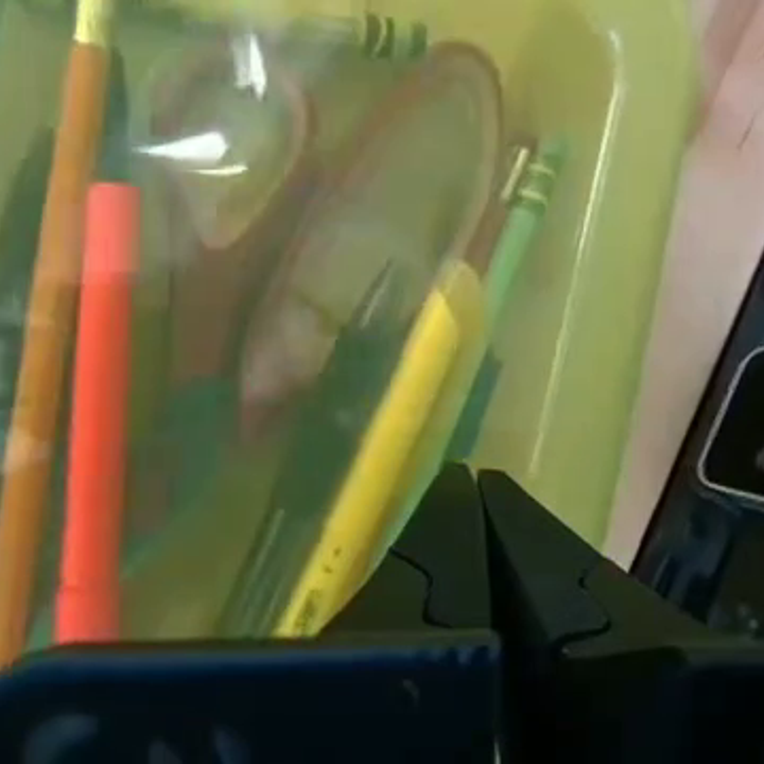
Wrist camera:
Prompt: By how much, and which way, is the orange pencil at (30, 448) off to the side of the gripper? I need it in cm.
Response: Maybe 9 cm to the left.

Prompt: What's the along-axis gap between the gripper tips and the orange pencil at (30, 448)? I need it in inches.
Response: About 1 in.

